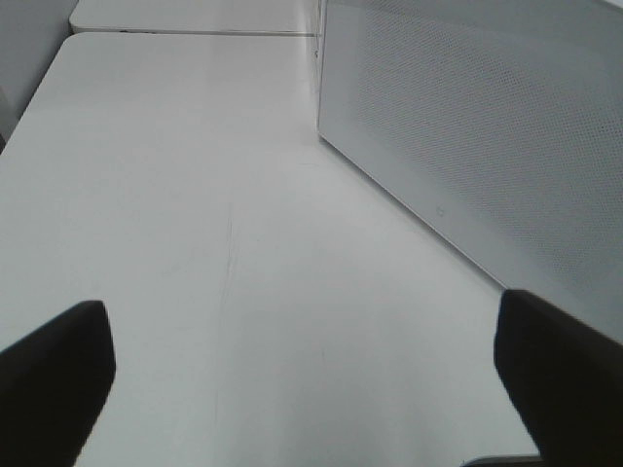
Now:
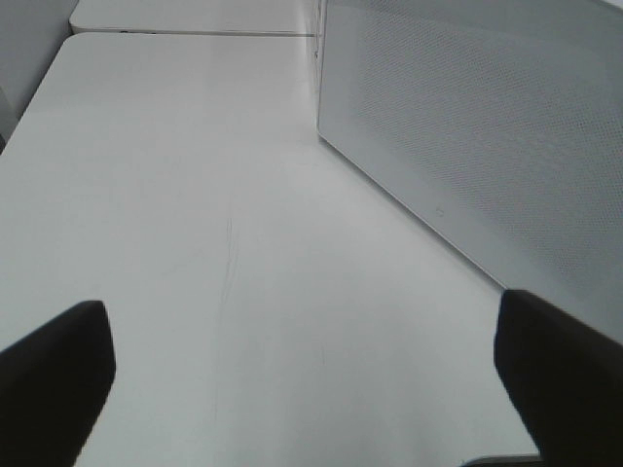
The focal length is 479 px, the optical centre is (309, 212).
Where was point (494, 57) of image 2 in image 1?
[495, 57]
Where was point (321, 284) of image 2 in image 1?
[321, 284]
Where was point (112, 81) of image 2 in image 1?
[112, 80]
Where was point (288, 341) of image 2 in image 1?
[288, 342]
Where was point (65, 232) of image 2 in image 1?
[65, 231]
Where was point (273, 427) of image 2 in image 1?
[272, 427]
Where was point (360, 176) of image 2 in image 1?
[360, 176]
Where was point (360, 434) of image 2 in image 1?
[360, 434]
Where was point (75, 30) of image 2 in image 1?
[75, 30]
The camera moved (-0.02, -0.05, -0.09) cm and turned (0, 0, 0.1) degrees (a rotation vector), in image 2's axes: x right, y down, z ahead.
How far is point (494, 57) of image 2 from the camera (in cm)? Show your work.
Same point in image 1: (495, 57)
Lens distortion: small
Corrected for the turn = (495, 57) rotated by (0, 0, -0.1) degrees = (495, 57)
Parallax in x = 495 − 494 = 1 px, too small to triangulate
Depth ≈ 32.8 cm
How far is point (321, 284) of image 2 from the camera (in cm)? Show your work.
Same point in image 1: (321, 284)
Lens distortion: small
Corrected for the turn = (321, 284) rotated by (0, 0, -0.1) degrees = (321, 284)
Parallax in x = 321 − 321 = 0 px, too small to triangulate
Depth ≈ 41.5 cm
